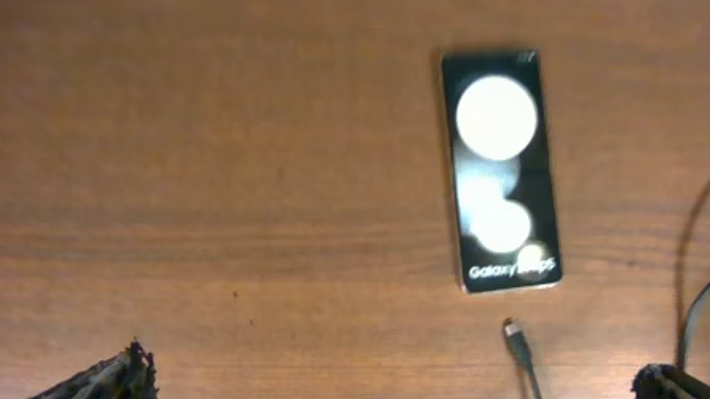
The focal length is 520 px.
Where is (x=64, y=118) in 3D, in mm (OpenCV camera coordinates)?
(-182, -51, 345)

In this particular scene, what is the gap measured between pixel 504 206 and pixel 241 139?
181 millimetres

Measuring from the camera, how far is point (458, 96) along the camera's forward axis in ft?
1.151

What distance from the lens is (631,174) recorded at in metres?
0.356

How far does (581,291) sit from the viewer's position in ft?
1.140

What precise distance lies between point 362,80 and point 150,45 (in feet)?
0.457

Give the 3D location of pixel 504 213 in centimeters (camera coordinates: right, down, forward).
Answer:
(10.3, 0.9, 34.7)

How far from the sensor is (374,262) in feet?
1.131

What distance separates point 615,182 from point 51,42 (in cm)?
38.9

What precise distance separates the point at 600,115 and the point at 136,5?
32.6cm

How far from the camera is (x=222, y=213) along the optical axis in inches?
13.54

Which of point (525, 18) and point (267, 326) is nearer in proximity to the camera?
point (267, 326)

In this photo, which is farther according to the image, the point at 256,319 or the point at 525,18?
the point at 525,18

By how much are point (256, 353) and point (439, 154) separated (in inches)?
7.00

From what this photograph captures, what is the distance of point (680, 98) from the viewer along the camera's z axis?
362 mm

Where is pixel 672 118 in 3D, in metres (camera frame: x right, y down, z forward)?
(0.234, -0.060, 0.360)

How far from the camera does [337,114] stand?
0.352 metres

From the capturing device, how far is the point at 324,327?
1.115ft

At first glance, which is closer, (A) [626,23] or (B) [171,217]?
(B) [171,217]

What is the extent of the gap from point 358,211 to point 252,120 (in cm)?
9.1

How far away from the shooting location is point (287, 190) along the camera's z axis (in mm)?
346
